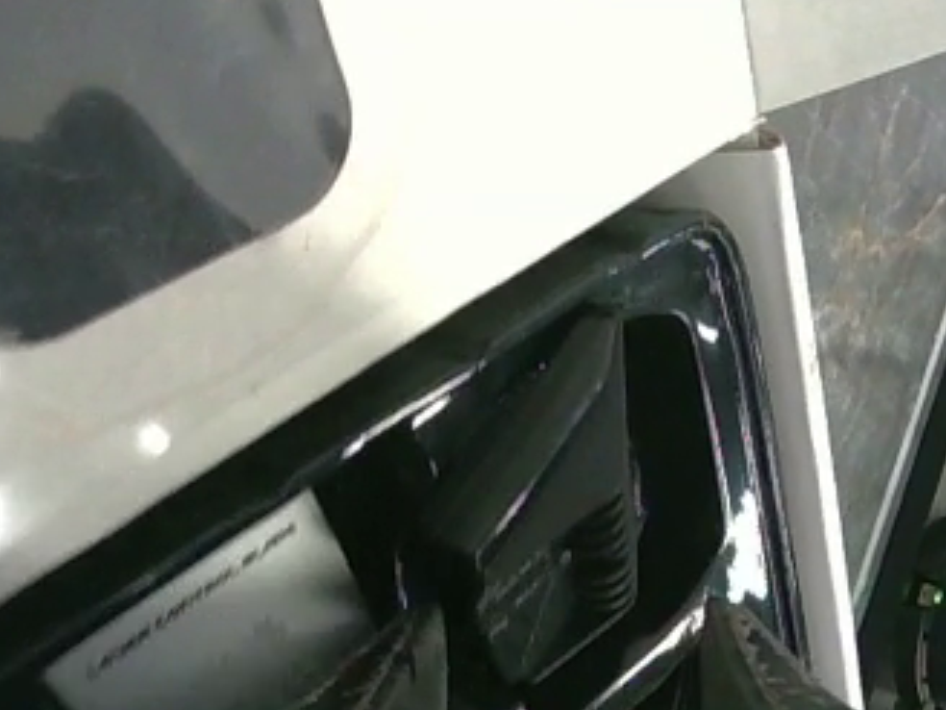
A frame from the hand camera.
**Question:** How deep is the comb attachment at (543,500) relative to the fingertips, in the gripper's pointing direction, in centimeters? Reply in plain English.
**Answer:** Only counting the approach direction, the comb attachment at (543,500) is forward of the fingertip plane by 1.2 centimetres.

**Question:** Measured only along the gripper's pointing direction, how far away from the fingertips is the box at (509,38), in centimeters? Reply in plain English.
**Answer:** Along the tool axis, the box at (509,38) sits beyond the tool tip by 3.2 centimetres.

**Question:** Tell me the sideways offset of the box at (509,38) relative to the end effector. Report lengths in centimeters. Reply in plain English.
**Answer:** To be in line with the box at (509,38), the fingertips should slide 0.6 centimetres left.

